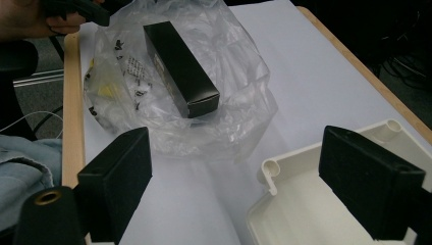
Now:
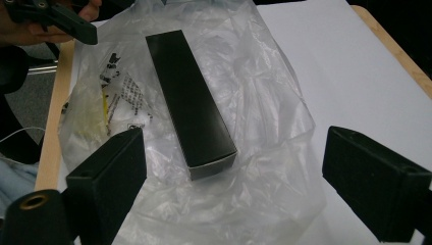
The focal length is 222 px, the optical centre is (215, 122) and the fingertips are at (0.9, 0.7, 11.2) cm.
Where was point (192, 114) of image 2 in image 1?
[186, 73]
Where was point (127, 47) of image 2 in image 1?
[128, 35]
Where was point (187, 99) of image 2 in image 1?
[181, 64]
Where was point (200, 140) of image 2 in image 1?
[194, 88]
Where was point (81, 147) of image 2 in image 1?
[104, 102]
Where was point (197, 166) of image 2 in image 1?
[193, 103]
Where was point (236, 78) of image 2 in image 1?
[214, 54]
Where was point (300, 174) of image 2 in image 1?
[262, 100]
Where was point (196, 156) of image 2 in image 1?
[192, 97]
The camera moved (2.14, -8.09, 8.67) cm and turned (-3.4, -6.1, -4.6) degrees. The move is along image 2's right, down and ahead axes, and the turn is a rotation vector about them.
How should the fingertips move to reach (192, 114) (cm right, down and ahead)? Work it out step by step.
Same point in image 1: (186, 73)
Lens distortion: small
Corrected for the turn = (186, 73) rotated by (3.4, 6.1, 4.6) degrees = (214, 58)
Parallax in y = 58 - 114 = -56 px
Pixels from centre = 58 - 122 = -64 px
Depth = (focal length * move down - pixels from centre * move ahead) / parallax = (222 * (-8.09) - (-64) * 8.67) / (-56) = (-1795.98 - (-554.88)) / (-56) = -1241.1 / (-56) = 22.2 cm
Right of the camera = (x - centre x) * depth / focal length = (192 - 215) * 22.2 / 222 = -2.3 cm
Down from the camera = (y - centre y) * depth / focal length = (114 - 122) * 22.2 / 222 = -0.8 cm
Offset = (right, down, depth) - fingertips = (-2.3, -0.8, 22.2) - (0.9, 0.7, 11.2) = (-3.2, -1.5, 11.0) cm
Between the fingers? no
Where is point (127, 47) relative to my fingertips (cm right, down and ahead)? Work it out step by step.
Same point in image 1: (128, 35)
Lens distortion: small
Corrected for the turn = (128, 35) rotated by (3.4, 6.1, 4.6) degrees = (160, 17)
Parallax in x = 160 - 127 = 33 px
Pixels from centre = 160 - 215 = -55 px
Depth = (focal length * move right - pixels from centre * move ahead) / parallax = (222 * 2.14 - (-55) * 8.67) / 33 = (475.08 - (-476.85)) / 33 = 951.93 / 33 = 28.8 cm
Right of the camera = (x - centre x) * depth / focal length = (127 - 215) * 28.8 / 222 = -11.4 cm
Down from the camera = (y - centre y) * depth / focal length = (47 - 122) * 28.8 / 222 = -9.7 cm
Offset = (right, down, depth) - fingertips = (-11.4, -9.7, 28.8) - (0.9, 0.7, 11.2) = (-12.3, -10.4, 17.6) cm
Between the fingers? no
